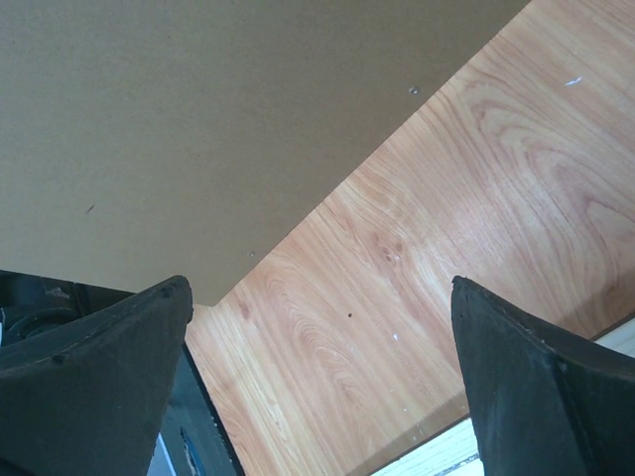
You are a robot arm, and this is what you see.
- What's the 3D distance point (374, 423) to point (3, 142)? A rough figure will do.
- approximately 27 centimetres
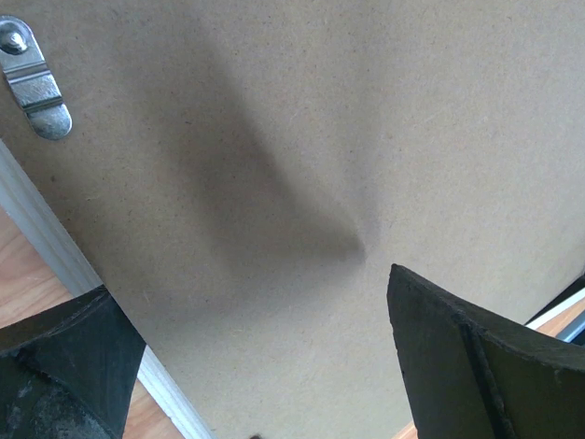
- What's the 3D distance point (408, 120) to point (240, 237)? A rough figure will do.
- approximately 8 centimetres
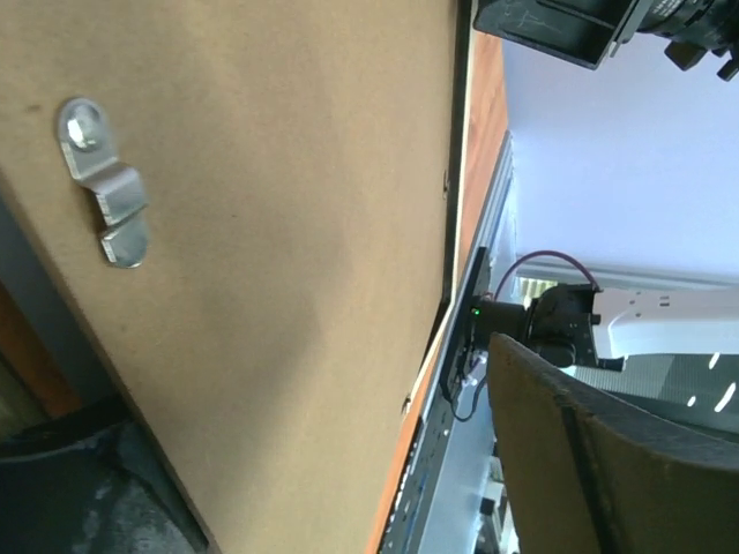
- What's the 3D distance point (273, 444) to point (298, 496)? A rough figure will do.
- approximately 4 centimetres
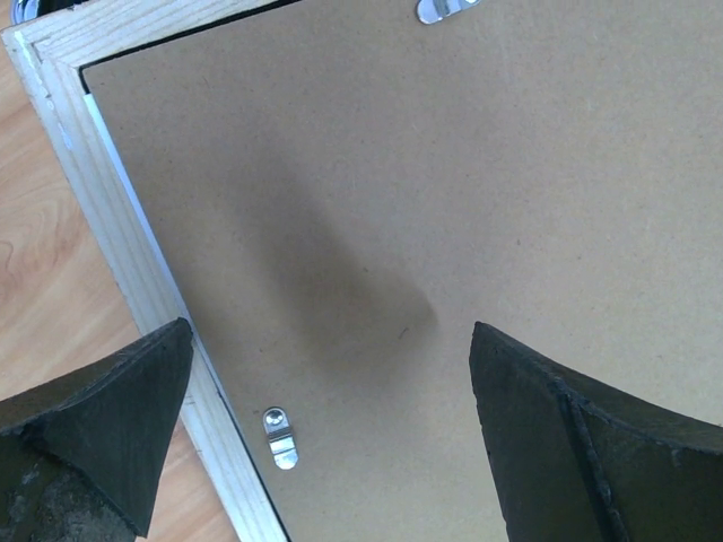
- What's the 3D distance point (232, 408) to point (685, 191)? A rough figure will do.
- approximately 18 centimetres
